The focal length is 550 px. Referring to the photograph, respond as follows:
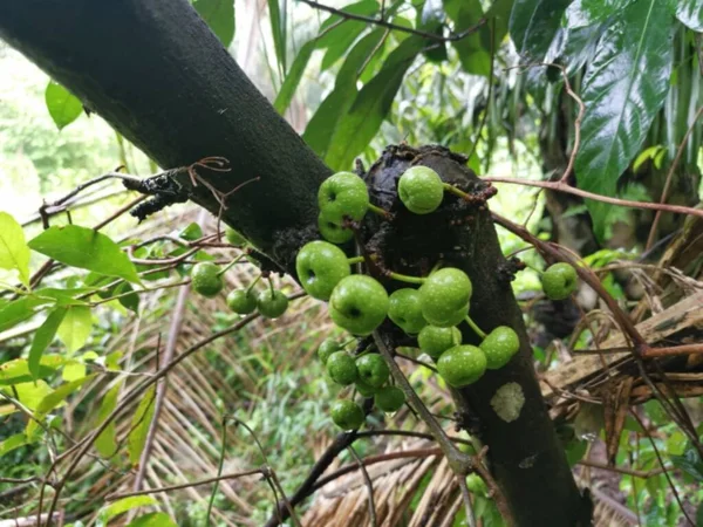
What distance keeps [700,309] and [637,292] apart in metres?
1.12

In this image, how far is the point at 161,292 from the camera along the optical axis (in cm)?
161

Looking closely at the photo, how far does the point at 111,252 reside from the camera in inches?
16.5

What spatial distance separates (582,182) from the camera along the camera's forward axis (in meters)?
0.42

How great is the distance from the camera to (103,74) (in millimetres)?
273

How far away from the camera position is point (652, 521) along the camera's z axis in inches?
32.9

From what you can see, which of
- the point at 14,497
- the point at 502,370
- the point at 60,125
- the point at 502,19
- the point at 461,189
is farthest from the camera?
the point at 14,497

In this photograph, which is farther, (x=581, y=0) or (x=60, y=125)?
(x=60, y=125)

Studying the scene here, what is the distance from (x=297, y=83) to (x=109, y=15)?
47 centimetres

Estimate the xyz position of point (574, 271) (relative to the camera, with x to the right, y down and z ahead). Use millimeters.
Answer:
(179, 6, 438)

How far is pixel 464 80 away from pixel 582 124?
164 cm

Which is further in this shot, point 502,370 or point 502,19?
point 502,19

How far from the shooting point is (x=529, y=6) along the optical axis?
556 millimetres

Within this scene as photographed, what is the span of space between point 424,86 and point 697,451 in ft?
6.09

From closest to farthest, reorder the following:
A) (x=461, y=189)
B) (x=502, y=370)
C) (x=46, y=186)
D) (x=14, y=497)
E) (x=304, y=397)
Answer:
(x=461, y=189) → (x=502, y=370) → (x=14, y=497) → (x=46, y=186) → (x=304, y=397)

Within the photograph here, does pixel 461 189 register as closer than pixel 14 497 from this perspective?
Yes

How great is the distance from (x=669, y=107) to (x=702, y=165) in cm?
79

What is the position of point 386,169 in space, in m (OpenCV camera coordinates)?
(0.02, -0.07, 0.38)

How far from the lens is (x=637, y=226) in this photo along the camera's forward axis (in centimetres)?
168

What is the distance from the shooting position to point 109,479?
1454mm

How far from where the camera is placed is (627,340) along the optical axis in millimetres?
518

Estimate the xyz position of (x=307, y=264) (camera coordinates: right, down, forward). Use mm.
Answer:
(-26, 0, 322)

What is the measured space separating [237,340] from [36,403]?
145 cm
